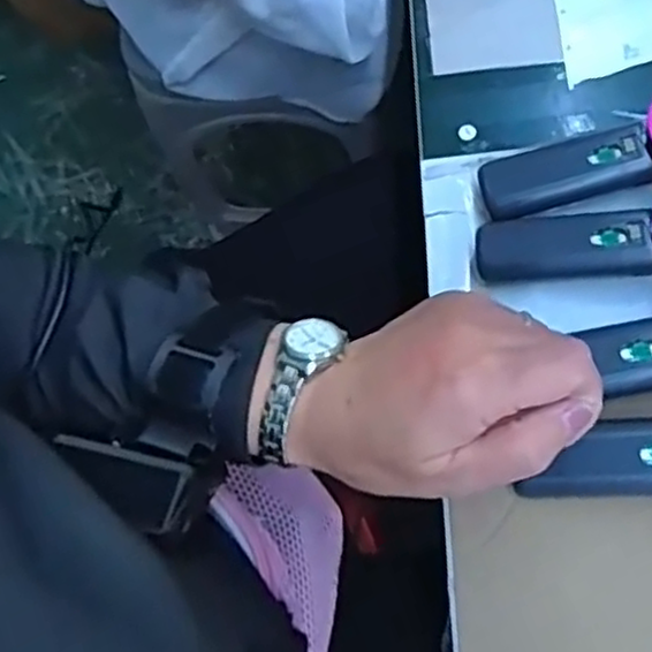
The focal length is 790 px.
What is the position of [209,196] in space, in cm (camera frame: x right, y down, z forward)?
(-19.0, -22.1, 135.7)

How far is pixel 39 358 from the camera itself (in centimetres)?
39.0

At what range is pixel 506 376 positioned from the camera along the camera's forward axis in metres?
0.311

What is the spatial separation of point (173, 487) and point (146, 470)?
0.57 inches

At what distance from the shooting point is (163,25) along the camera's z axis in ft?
2.225

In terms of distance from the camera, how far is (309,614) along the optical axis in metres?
0.499

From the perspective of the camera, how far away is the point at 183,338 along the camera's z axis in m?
0.378

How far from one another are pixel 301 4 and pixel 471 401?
341 millimetres

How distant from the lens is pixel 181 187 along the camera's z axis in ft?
4.463

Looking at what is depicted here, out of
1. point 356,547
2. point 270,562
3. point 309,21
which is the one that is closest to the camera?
point 270,562

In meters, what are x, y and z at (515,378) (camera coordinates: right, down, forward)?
(0.074, 0.020, 0.310)

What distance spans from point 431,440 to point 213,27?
475 mm

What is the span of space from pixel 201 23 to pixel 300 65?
104 mm

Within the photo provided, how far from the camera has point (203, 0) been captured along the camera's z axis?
0.650 meters

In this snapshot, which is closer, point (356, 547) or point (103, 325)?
point (103, 325)

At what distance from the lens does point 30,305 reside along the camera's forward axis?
398 mm

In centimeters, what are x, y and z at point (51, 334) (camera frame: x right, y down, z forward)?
(-11.9, 0.0, 38.9)

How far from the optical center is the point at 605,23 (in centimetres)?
48.3

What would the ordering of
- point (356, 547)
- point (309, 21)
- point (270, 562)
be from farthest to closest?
point (356, 547) > point (309, 21) > point (270, 562)

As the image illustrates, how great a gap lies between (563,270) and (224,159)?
98.2 centimetres

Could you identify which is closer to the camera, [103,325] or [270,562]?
[103,325]

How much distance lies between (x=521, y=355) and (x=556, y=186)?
160 mm
